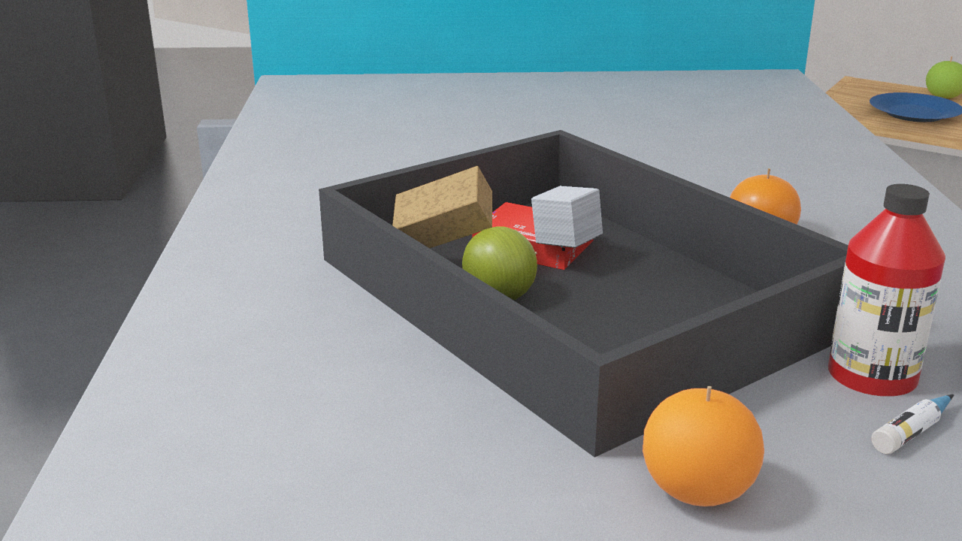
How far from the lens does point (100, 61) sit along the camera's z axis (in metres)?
3.224

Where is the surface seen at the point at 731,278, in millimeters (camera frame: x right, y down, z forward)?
(236, 7, 982)

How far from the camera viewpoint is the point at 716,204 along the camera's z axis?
3.192 feet

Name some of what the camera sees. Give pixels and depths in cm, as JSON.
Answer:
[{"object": "box", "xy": [446, 208], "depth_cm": 91.8}, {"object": "marker", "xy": [909, 424], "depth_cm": 74.2}]

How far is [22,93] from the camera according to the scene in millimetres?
3251

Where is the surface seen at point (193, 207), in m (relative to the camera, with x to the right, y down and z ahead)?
(-0.316, -0.069, 1.146)

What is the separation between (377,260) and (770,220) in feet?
1.153

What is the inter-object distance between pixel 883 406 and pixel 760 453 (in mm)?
181

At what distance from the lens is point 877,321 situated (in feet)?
2.562

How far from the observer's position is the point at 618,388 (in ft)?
2.372

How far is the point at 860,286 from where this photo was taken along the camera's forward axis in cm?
78.2

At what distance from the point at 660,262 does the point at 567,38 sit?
70.2cm

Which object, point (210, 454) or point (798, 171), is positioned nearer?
point (210, 454)

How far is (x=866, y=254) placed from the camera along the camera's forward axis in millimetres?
773

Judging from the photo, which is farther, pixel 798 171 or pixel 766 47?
pixel 766 47

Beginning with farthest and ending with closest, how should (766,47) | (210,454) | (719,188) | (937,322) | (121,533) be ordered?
1. (766,47)
2. (719,188)
3. (937,322)
4. (210,454)
5. (121,533)

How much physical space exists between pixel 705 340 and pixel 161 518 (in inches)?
15.66

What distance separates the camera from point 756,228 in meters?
0.940
